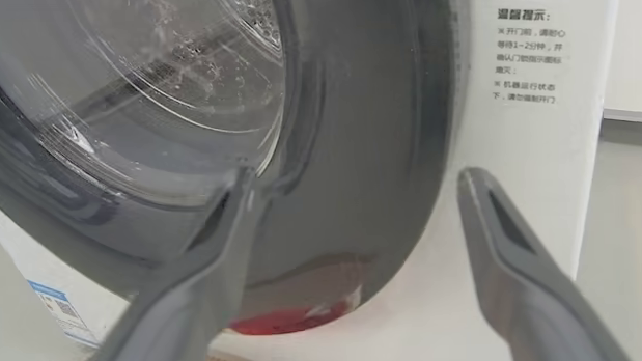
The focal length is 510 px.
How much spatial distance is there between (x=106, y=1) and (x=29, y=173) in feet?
0.501

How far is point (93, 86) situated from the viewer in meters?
0.407

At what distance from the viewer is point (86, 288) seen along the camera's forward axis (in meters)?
0.543

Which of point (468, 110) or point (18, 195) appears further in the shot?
point (18, 195)

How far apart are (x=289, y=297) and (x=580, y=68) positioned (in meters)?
0.206

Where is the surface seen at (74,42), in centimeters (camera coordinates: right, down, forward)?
(-18.7, -10.6, 38.9)

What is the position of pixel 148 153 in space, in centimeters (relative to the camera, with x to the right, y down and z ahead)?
(-13.6, -2.3, 40.5)

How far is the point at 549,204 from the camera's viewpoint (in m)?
0.259

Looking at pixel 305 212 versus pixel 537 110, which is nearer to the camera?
pixel 537 110

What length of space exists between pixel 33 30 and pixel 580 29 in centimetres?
37.7

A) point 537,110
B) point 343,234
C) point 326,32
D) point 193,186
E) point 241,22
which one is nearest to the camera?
point 326,32

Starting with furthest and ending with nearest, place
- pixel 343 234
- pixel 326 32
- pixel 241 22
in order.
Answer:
pixel 241 22, pixel 343 234, pixel 326 32

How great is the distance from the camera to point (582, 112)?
22.5 centimetres

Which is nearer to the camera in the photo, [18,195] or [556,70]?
[556,70]

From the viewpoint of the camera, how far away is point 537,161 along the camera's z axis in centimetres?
24.8

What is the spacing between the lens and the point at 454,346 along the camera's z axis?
0.357m

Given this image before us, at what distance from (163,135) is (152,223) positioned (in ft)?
0.239

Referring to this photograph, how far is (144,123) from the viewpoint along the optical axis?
0.410 metres

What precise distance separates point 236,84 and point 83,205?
161 millimetres

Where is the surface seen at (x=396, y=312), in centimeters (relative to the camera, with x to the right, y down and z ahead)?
(5.2, 9.2, 35.9)

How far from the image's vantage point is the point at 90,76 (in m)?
0.403

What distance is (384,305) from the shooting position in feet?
1.179
